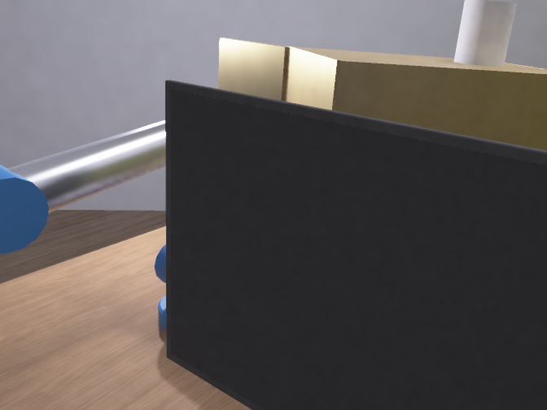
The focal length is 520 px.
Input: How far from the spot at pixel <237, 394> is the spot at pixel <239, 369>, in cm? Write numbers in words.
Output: four centimetres
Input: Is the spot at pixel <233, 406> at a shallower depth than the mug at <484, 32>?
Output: yes
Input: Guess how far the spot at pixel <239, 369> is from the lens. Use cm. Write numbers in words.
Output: sixty-two centimetres
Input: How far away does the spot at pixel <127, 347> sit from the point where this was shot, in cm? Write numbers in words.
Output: eighty-five centimetres
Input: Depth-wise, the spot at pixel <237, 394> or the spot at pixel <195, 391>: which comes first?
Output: the spot at pixel <237, 394>
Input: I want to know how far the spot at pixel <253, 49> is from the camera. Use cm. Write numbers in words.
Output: one hundred twelve centimetres
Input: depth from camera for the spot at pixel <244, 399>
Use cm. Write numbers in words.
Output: sixty-three centimetres
